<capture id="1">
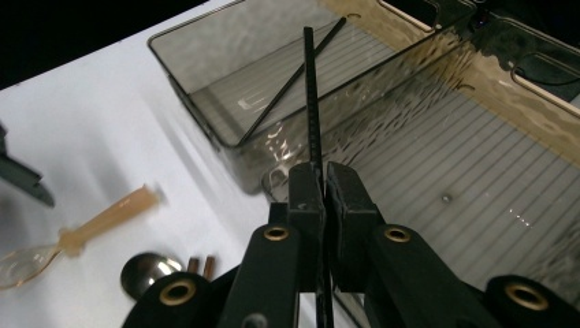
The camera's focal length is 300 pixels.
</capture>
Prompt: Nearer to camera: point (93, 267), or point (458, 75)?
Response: point (93, 267)

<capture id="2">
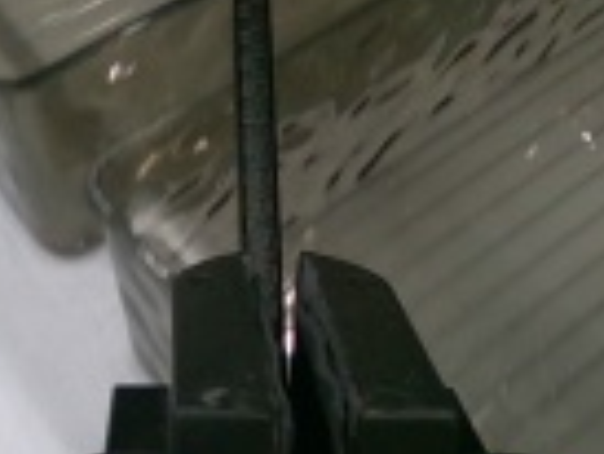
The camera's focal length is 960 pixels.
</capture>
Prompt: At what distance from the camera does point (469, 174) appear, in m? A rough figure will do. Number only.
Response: 0.29

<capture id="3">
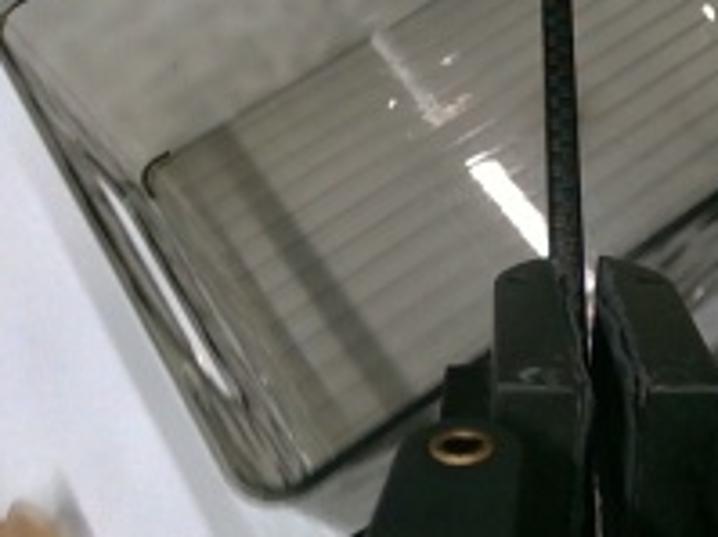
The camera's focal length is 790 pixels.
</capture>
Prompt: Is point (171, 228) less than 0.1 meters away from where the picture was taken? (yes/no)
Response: No

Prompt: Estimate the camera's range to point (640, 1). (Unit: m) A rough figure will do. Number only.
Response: 0.27

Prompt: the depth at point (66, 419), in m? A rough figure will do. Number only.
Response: 0.25

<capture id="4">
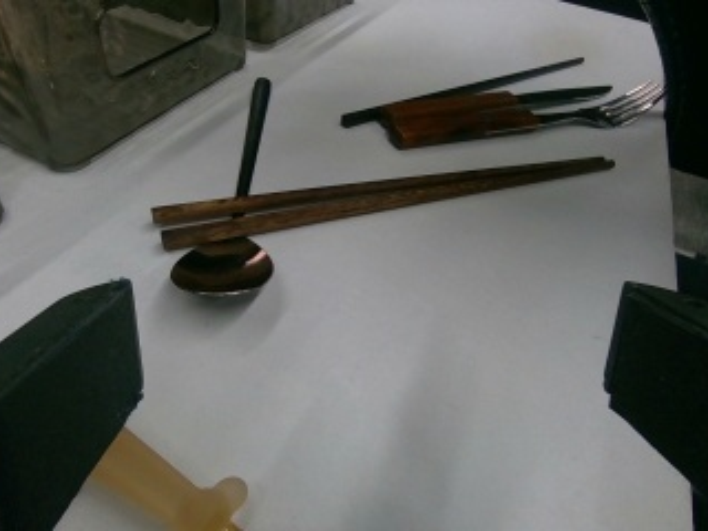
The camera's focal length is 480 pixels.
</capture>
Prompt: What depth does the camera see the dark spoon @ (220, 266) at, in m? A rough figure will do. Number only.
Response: 0.17

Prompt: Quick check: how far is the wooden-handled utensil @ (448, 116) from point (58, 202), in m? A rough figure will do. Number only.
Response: 0.21

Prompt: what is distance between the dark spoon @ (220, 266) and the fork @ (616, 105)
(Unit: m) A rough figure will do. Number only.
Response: 0.30

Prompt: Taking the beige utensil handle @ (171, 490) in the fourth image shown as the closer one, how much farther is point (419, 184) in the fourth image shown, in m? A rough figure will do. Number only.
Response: 0.11

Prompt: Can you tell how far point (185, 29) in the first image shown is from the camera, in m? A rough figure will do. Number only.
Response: 0.28

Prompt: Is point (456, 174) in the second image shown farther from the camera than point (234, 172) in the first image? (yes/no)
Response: Yes

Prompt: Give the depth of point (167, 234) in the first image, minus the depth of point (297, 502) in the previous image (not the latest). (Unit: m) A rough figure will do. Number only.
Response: 0.10

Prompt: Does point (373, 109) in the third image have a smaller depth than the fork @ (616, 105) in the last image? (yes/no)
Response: Yes

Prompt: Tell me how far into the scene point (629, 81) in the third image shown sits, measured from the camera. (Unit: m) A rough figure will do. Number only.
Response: 0.25

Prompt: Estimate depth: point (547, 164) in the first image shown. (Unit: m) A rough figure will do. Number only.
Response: 0.26

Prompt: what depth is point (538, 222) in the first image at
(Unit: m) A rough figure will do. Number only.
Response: 0.23

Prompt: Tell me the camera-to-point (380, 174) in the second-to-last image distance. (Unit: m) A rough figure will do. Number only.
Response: 0.26

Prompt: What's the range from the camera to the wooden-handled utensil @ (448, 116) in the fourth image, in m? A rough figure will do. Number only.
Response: 0.28

